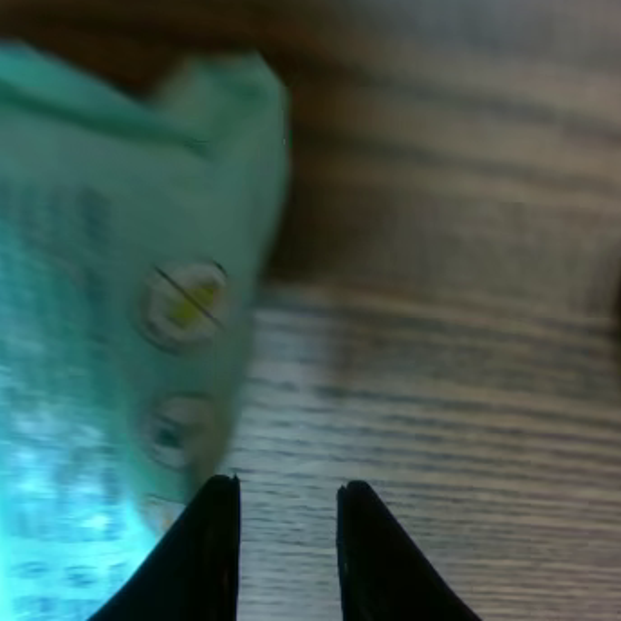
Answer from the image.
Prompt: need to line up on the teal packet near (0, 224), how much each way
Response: 3.3 cm left; 5.1 cm up

